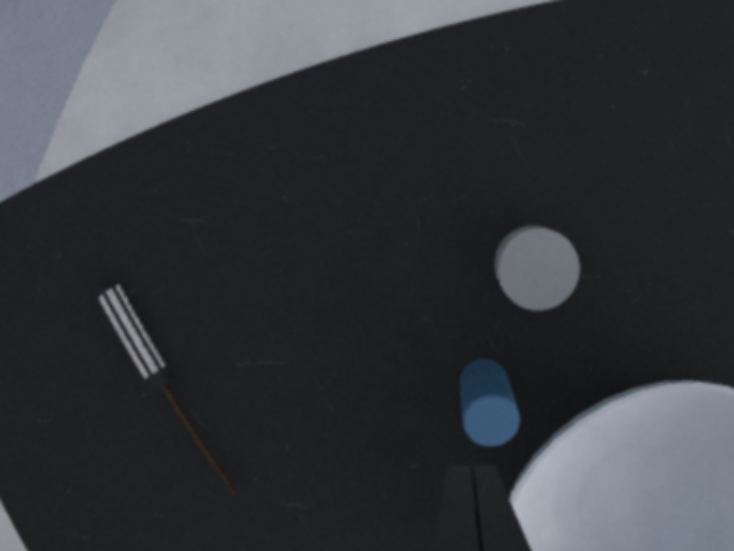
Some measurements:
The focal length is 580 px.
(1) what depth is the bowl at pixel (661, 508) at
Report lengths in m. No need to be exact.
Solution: Its depth is about 0.32 meters.
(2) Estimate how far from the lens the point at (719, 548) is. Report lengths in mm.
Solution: Around 296 millimeters.
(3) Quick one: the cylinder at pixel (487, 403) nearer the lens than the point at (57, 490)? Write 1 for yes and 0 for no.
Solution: 1
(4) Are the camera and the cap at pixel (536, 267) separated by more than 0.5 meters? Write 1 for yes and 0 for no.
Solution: 0
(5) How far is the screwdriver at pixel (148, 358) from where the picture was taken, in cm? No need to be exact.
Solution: Its depth is about 33 centimeters.
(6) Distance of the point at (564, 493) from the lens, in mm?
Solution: The depth is 322 millimeters.
